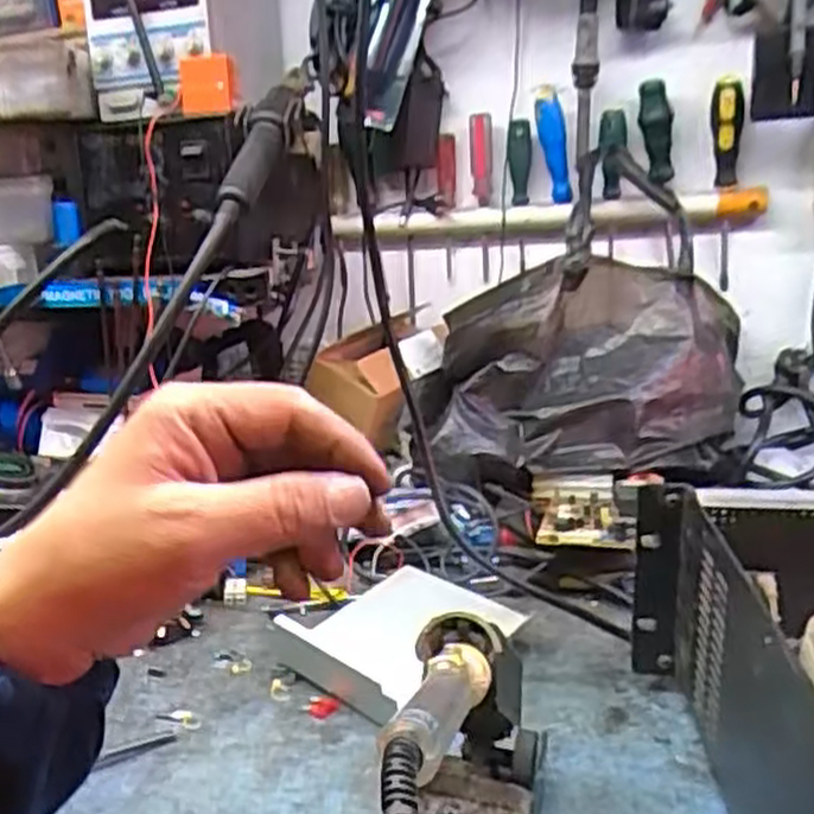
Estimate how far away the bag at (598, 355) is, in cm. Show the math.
Edges: (413, 383), (741, 381)
True size across the view ≈ 31.6 cm
Size in the image = √((741 - 413)² + (383 - 381)²) = 328 px
Focal length ≈ 910 px
Distance = focal length · true size / size in the image = 910 · 31.6 / 328 = 87.7 cm
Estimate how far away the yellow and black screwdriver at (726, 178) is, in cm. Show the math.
Edges: (727, 77), (726, 290)
True size across the view ≈ 20.8 cm
Size in the image = √((727 - 726)² + (290 - 77)²) = 213 px
Distance = focal length · true size / size in the image = 910 · 20.8 / 213 = 88.9 cm
